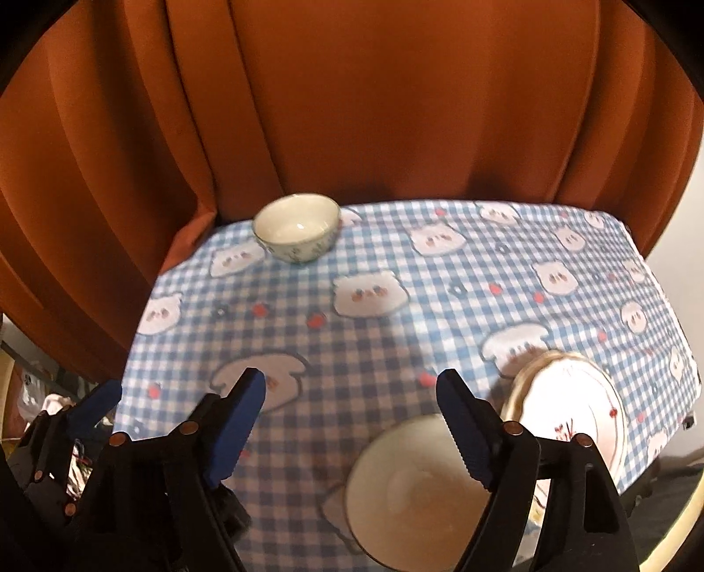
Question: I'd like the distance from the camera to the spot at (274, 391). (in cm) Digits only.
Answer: 28.1

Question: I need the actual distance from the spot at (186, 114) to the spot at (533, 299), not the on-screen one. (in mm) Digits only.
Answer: 571

